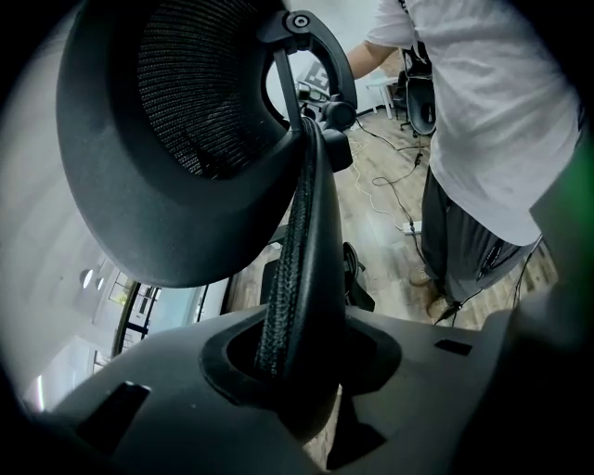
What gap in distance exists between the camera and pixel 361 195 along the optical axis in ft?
5.44

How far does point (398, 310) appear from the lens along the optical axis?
2.723 feet

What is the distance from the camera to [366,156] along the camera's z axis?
210.0cm

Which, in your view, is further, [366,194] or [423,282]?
[366,194]

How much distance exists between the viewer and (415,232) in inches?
40.79

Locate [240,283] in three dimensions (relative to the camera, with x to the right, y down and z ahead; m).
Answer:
(-0.828, 0.680, 1.872)

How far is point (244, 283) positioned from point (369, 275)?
62.63 inches

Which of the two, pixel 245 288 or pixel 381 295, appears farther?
pixel 245 288

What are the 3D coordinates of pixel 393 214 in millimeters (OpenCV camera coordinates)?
(976, -222, 1283)

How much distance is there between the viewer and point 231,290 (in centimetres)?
187.0

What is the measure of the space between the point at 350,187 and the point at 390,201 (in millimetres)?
625

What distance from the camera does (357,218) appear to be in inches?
58.92

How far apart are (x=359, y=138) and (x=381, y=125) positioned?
745 millimetres

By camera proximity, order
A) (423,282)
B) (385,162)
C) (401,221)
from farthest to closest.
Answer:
(385,162), (401,221), (423,282)

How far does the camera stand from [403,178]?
1449 millimetres

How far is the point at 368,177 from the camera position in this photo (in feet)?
5.84

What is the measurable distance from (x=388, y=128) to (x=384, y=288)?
329.5 centimetres
